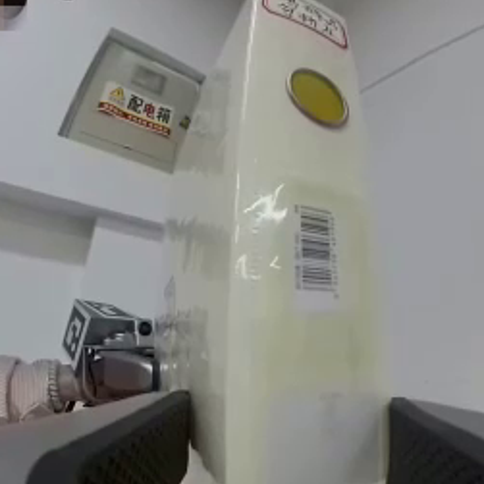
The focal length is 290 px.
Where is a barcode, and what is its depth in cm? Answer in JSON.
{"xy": [317, 228], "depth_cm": 9.9}
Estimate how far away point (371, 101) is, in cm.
105.8
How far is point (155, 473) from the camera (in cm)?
7.8
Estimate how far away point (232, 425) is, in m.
0.077
